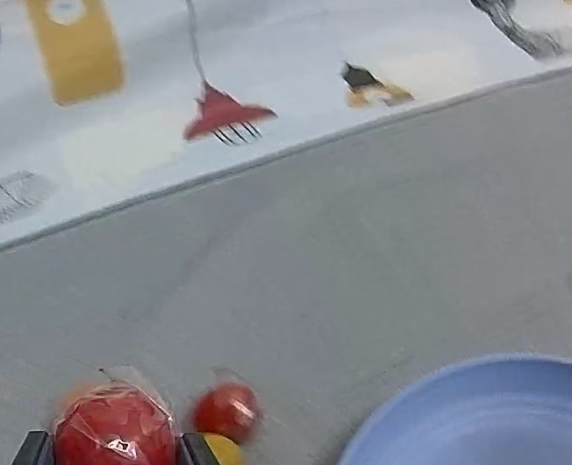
Input: What distance separates the surface at x=403, y=355 from the camera? Tell me briefly.
Output: 13.6 in or so.
Input: Can you estimate how far the surface at x=53, y=170 is from the surface at x=403, y=355? Tell me briefly.
Output: Looks like 11.8 in.
Input: Which has the lower depth value, the surface at x=454, y=26 or the surface at x=446, y=457? Tell me briefly.
Output: The surface at x=446, y=457 is closest.
Input: Depth to the surface at x=64, y=332, please. Tell me briefly.
Output: I'd estimate 13.9 in.
Input: how far is it the surface at x=64, y=332 to the surface at x=446, y=457
Tell me briefly.
Output: Just about 8.7 in.
Input: between the surface at x=504, y=262 and the surface at x=53, y=170 which is further from camera
Tell me briefly.
Output: Farther: the surface at x=53, y=170
